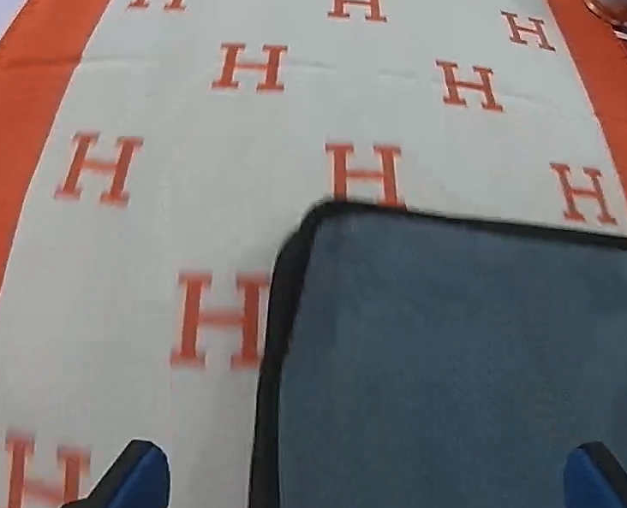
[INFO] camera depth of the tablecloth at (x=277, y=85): 32.0 cm
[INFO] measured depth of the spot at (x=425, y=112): 32.5 cm
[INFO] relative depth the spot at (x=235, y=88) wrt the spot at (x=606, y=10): -11.2 cm
